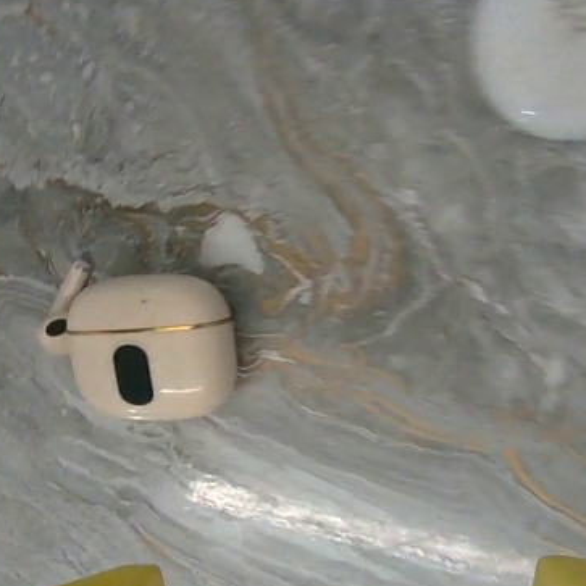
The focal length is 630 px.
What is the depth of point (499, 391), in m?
0.19
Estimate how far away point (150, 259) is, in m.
0.21
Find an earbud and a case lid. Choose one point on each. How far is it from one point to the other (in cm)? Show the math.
Earbud: at (55, 326), depth ≈ 20.2 cm
Case lid: at (152, 302), depth ≈ 18.4 cm
Gap across the image ≈ 3.8 cm
Depth gap = 20.2 − 18.4 = 1.8 cm
Total distance = √(gap across the image² + depth gap²) = √(3.8² + 1.8²) = 4.2 cm
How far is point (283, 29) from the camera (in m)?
0.18
